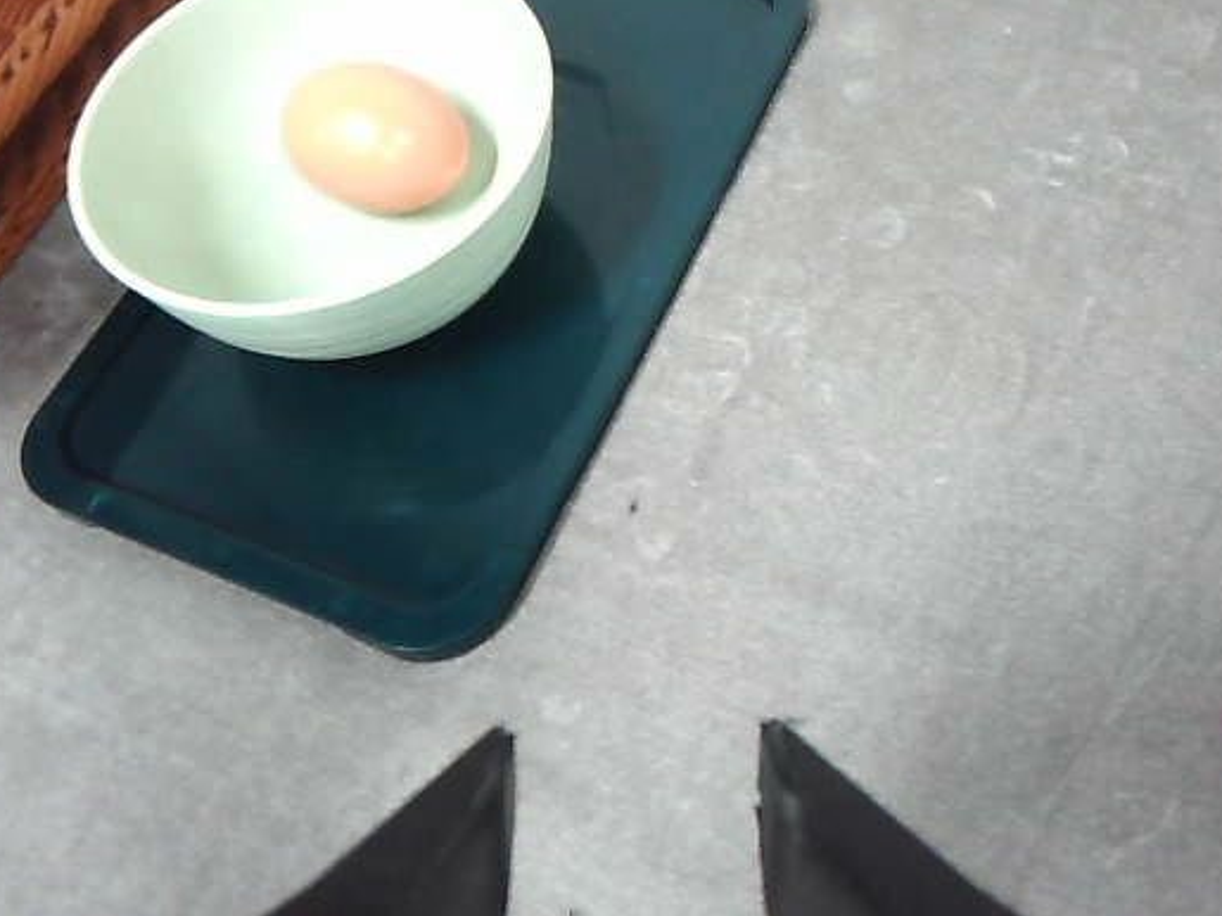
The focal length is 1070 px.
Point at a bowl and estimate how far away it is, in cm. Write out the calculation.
Location: (193, 207)
Edges: (72, 149), (549, 149)
Span in pixels = 549 - 72 = 477 px
Real span ~ 13.3 cm
Depth = focal length * real span / span in pixels = 1070 * 13.3 / 477 = 29.8 cm
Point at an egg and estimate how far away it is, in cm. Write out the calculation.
Location: (371, 131)
Edges: (290, 93), (458, 177)
Span in pixels = sqrt((458 - 290)**2 + (177 - 93)**2) = 188 px
Real span ~ 5.5 cm
Depth = focal length * real span / span in pixels = 1070 * 5.5 / 188 = 31.3 cm
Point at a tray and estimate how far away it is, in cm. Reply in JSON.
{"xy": [383, 492], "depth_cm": 30.5}
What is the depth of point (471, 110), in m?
0.335
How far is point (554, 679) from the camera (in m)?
0.280
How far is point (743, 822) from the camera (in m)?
0.259
